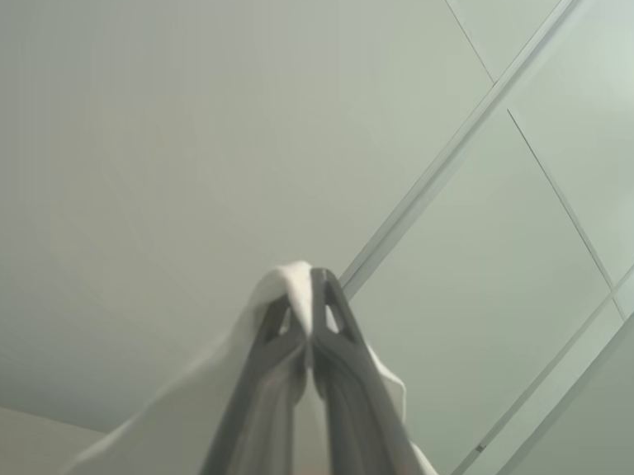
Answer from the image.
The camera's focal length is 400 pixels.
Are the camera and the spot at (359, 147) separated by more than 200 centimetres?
Nope
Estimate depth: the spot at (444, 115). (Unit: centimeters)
The depth is 85.6 centimetres.
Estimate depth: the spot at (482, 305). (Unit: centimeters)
114.4 centimetres, roughly.
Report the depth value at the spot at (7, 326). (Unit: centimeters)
Approximately 63.9 centimetres.
